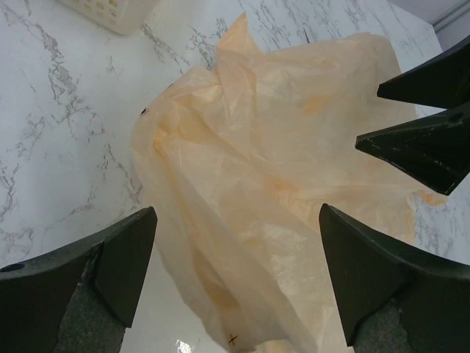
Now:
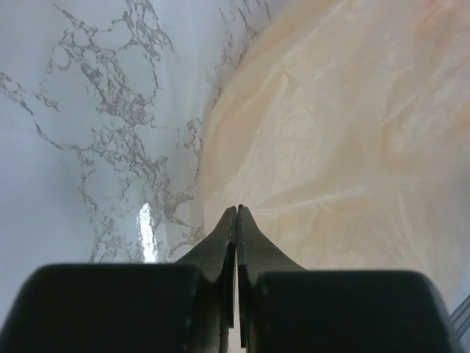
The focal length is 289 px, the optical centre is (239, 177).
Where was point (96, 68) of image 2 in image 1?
[205, 51]
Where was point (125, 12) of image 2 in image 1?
[217, 32]
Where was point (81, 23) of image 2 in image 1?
[199, 33]
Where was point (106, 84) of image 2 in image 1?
[209, 58]
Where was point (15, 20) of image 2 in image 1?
[175, 29]
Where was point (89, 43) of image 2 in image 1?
[202, 41]
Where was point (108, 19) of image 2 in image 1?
[210, 33]
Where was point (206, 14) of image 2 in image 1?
[255, 37]
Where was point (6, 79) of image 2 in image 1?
[170, 49]
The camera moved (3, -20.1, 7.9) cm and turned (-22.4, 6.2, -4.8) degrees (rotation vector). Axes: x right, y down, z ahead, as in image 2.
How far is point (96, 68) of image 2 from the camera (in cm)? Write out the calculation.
Match in image 1: (205, 51)
Lens distortion: small
With the camera's turn undone = (205, 51) rotated by (22.4, -6.2, 4.8) degrees = (176, -132)
Shift in y = -132 - 68 = -200 px
Pixels from centre = -132 - 177 = -309 px
Depth = (focal length * move down - pixels from centre * move ahead) / shift = (289 * (-20.1) - (-309) * 7.9) / (-200) = (-5808.9 - (-2441.1)) / (-200) = -3367.8 / (-200) = 16.8 cm
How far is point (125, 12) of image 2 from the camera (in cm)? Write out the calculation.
Match in image 1: (217, 32)
Lens distortion: small
With the camera's turn undone = (217, 32) rotated by (22.4, -6.2, 4.8) degrees = (194, -164)
Shift in y = -164 - 12 = -176 px
Pixels from centre = -164 - 177 = -341 px
Depth = (focal length * move down - pixels from centre * move ahead) / shift = (289 * (-20.1) - (-341) * 7.9) / (-176) = (-5808.9 - (-2693.9)) / (-176) = -3115 / (-176) = 17.7 cm
